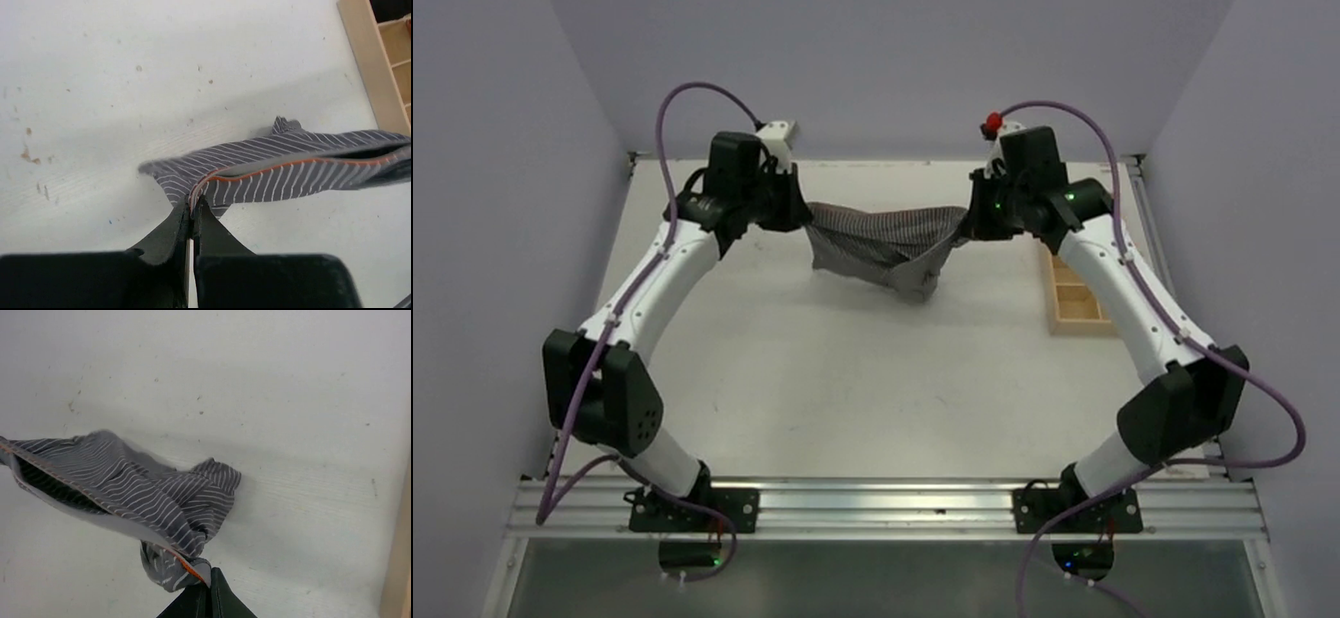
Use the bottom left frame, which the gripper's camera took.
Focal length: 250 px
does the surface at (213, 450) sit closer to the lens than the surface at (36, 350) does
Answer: yes
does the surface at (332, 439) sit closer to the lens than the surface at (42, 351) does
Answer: yes
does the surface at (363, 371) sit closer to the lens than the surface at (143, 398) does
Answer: yes
